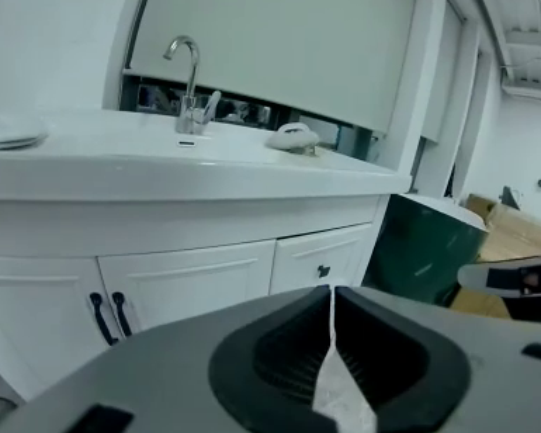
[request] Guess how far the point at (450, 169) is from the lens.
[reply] In this image, the depth of the point at (450, 169) is roughly 168.2 centimetres.
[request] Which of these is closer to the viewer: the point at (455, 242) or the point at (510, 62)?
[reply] In the depth comparison of the point at (455, 242) and the point at (510, 62), the closer one is the point at (455, 242).
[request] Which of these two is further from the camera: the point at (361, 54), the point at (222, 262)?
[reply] As for the point at (361, 54) and the point at (222, 262), the farther away is the point at (361, 54).
